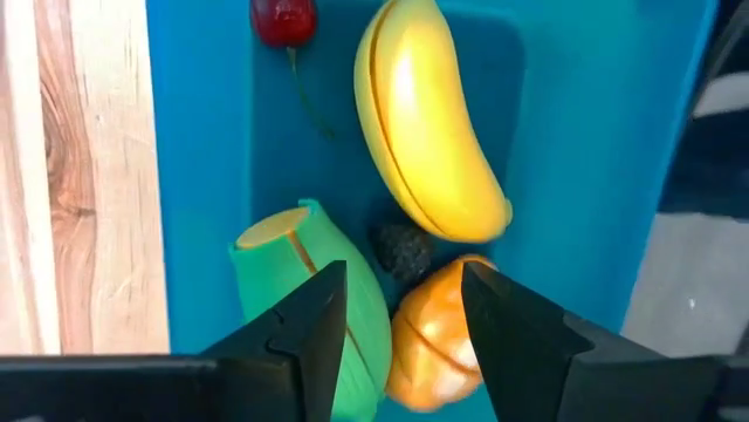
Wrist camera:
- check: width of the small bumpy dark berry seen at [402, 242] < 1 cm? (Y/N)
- N
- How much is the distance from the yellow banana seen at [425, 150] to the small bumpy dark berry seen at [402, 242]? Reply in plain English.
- I'd say 4.6 cm.
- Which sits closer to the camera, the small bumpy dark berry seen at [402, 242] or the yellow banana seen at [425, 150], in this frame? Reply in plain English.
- the yellow banana
